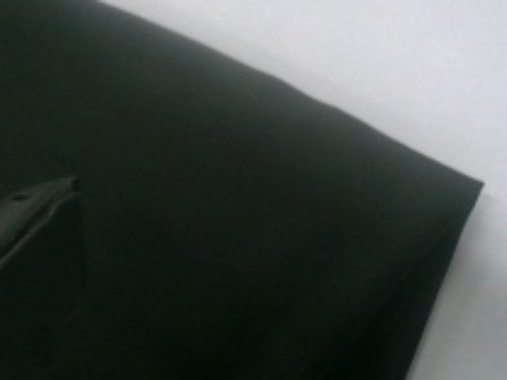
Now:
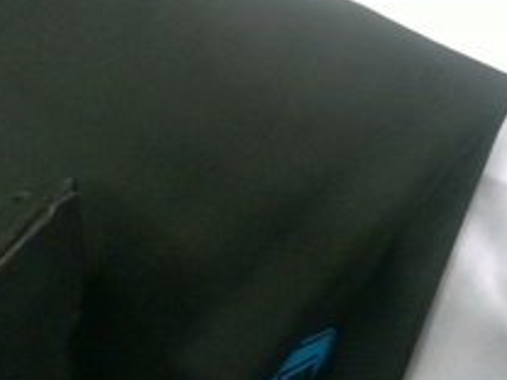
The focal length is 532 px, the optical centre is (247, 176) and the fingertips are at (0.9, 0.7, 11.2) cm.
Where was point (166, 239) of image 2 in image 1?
[166, 294]
